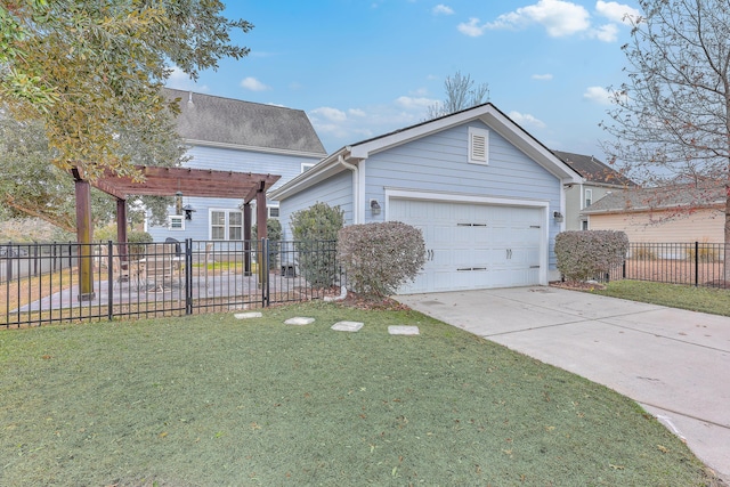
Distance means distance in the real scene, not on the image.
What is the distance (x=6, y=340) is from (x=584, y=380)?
6554 mm

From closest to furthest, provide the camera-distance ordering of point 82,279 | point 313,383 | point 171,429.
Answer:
1. point 171,429
2. point 313,383
3. point 82,279

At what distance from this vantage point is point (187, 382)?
3.11 metres

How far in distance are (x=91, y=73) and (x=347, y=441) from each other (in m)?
3.95

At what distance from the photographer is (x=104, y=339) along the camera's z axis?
4395mm

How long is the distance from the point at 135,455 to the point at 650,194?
12509 millimetres

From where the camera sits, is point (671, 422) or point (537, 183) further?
point (537, 183)

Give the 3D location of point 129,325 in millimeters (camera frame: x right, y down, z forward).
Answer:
(-3428, 1195, 5078)

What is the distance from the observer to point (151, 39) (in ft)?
12.5

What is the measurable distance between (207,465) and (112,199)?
13.3m

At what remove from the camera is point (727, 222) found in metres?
9.48

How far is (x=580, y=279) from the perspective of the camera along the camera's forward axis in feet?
29.0

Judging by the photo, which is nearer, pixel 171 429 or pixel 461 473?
pixel 461 473

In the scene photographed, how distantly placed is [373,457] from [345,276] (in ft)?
17.0

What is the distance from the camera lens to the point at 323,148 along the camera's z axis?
19.8 m

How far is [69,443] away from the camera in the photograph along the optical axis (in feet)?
7.12

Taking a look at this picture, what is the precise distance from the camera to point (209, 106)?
18.4 m

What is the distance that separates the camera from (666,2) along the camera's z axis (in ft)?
29.0

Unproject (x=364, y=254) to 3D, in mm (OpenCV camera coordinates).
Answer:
(-10, 196, 5996)

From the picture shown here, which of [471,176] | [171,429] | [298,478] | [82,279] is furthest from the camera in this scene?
[471,176]

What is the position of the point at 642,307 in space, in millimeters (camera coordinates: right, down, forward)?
(5276, 1213, 6629)

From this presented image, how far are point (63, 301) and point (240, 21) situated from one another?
6.03m

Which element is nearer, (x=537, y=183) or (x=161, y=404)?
(x=161, y=404)
